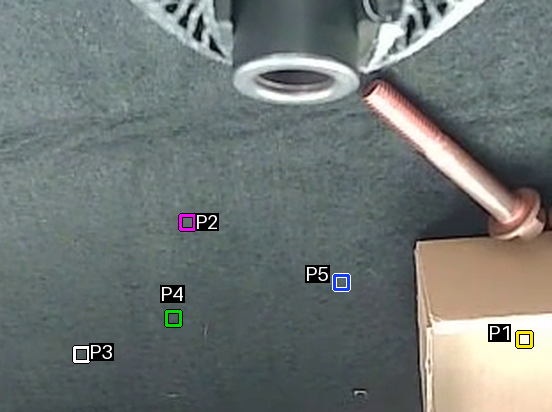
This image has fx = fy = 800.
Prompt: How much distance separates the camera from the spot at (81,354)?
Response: The spot at (81,354) sits about 0.350 m away.

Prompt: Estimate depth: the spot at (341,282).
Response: Around 0.320 m.

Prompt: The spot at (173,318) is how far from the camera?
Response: Looks like 0.334 m.

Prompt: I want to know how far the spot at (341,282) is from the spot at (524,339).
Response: Just about 0.082 m.

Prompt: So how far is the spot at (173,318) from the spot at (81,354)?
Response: Somewhere around 0.048 m.

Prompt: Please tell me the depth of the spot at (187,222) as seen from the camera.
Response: 0.301 m from the camera.

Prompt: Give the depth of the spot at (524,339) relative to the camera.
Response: Close to 0.335 m.

